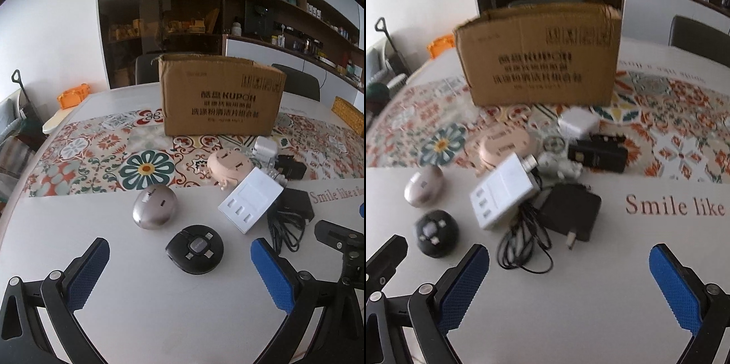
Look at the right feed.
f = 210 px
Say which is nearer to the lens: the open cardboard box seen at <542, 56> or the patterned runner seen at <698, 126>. The open cardboard box is the nearer one.
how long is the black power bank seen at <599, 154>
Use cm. I'd guess 6.9 centimetres.
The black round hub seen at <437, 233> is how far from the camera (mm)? The camera is 177 millimetres from the black round hub seen at <437, 233>.
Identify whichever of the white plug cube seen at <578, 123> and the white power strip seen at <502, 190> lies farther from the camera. The white plug cube sits farther back.
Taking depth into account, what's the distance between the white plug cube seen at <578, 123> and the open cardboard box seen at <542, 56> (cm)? Around 11.2 centimetres, point to point.
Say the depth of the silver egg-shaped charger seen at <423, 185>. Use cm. About 20.6 centimetres from the camera.
